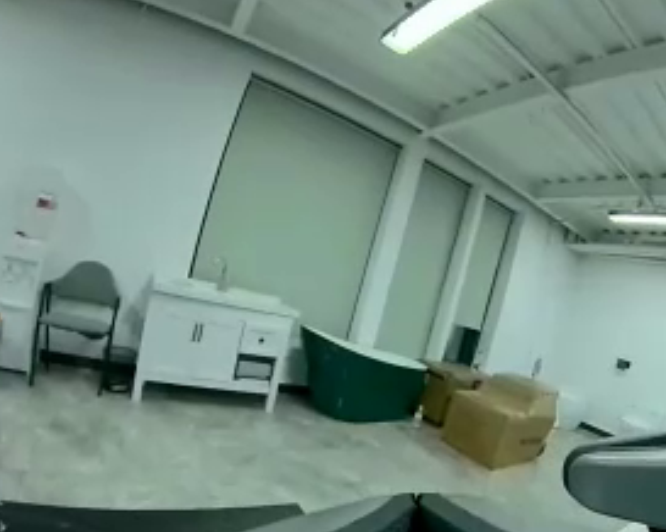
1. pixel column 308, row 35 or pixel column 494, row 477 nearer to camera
pixel column 494, row 477
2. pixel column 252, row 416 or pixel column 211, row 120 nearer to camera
pixel column 252, row 416
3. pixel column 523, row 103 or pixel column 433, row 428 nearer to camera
pixel column 523, row 103
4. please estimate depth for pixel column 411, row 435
3.00 meters
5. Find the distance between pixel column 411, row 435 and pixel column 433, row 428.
0.42 meters
